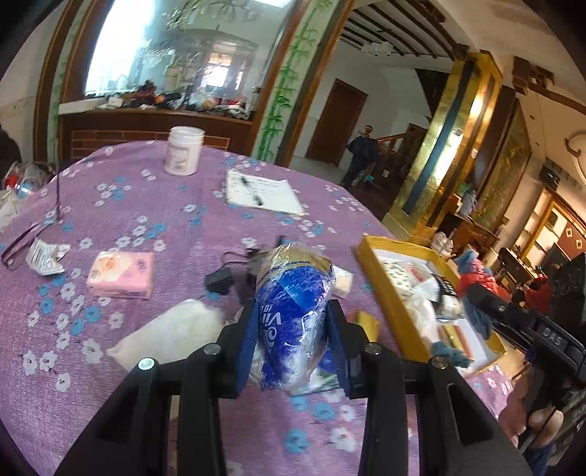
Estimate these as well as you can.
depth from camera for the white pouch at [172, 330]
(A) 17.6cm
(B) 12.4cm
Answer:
A
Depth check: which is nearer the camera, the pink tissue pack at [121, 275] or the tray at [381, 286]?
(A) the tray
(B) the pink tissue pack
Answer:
B
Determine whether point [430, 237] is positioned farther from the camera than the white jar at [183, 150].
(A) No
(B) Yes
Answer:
B
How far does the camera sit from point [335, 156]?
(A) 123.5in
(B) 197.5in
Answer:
B
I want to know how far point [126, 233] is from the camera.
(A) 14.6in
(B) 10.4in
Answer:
B
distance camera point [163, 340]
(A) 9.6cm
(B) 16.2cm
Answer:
B
